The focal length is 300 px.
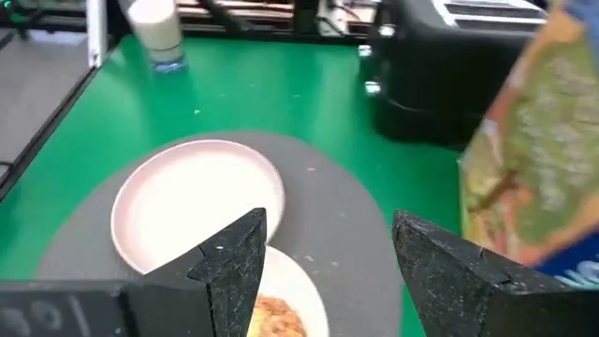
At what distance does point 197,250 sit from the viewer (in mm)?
72

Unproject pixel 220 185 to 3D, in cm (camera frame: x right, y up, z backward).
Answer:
(-11.2, -2.0, -39.2)

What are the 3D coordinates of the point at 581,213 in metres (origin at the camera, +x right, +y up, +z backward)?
(0.191, -0.030, -0.207)

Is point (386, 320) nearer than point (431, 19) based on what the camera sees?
Yes

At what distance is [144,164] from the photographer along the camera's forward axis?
0.381m

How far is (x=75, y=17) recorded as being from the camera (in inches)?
26.18

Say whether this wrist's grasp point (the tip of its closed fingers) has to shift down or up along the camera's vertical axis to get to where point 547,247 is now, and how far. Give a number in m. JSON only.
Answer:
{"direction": "down", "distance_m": 0.042}

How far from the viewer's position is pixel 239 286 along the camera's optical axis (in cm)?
7.4

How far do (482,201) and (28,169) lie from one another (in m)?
0.583

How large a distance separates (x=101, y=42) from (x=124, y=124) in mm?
239

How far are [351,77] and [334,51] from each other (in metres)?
0.099

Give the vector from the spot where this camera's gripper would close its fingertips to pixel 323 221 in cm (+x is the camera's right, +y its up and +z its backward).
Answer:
(1.0, -4.4, -25.9)

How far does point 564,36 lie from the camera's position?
0.259 m

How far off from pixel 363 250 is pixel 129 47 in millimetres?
615

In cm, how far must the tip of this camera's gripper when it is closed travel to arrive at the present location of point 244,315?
4.5

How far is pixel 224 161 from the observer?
414 mm

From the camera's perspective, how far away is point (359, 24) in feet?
2.214

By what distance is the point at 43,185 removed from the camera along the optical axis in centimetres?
38.4

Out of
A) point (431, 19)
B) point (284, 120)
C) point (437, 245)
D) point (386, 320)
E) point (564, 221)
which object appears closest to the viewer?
point (437, 245)

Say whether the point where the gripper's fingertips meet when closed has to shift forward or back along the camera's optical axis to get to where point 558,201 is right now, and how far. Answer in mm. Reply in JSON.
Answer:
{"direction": "forward", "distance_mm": 123}

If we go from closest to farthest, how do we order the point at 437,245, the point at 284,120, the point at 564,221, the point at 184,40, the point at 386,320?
the point at 437,245, the point at 564,221, the point at 386,320, the point at 284,120, the point at 184,40

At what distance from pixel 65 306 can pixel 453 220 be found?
412mm

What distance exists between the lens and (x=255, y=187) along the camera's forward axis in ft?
1.280

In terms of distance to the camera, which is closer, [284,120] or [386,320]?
[386,320]

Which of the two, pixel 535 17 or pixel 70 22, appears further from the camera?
pixel 70 22

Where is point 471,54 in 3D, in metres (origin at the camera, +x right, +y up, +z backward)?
(0.192, 0.135, -0.350)

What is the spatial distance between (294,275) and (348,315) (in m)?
0.079
